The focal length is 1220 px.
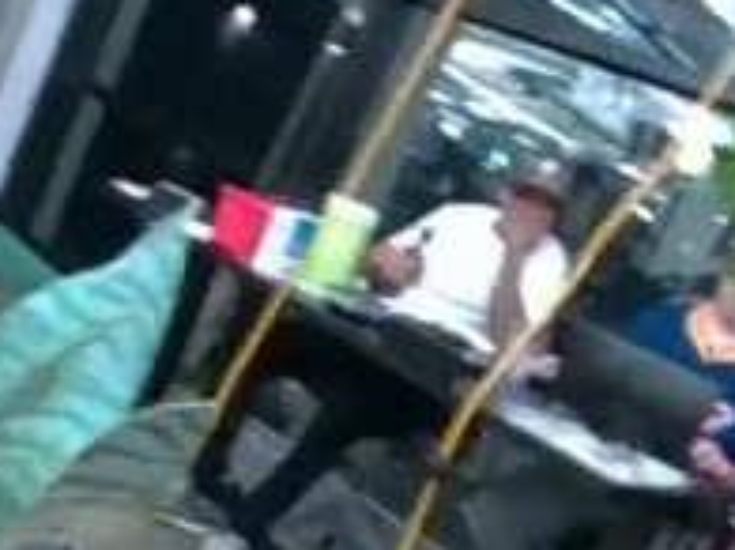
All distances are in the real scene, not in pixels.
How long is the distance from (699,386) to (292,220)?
36.51 inches

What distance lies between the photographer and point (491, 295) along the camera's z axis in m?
3.32

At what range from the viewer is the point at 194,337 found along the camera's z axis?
3379mm

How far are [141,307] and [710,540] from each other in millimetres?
2290

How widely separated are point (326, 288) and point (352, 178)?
170.3cm

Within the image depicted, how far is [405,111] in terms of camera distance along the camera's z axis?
4433 mm

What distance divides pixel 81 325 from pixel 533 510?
272.5 cm

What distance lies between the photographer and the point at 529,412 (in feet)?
7.85

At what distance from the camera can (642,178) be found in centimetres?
378.1

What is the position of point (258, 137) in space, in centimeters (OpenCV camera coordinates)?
(-43.2, -52.4, 476.7)

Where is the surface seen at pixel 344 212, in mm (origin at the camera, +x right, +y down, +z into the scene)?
(-54, -130, 2667)

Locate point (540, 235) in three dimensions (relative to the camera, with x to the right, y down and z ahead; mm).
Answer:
(466, -102, 3402)

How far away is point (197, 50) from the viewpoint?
4.97 m

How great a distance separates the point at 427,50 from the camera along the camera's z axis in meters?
4.39

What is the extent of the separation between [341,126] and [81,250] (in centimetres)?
142.7

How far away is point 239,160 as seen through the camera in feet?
15.76

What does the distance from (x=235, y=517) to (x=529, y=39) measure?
197.7cm

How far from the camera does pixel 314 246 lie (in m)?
2.66
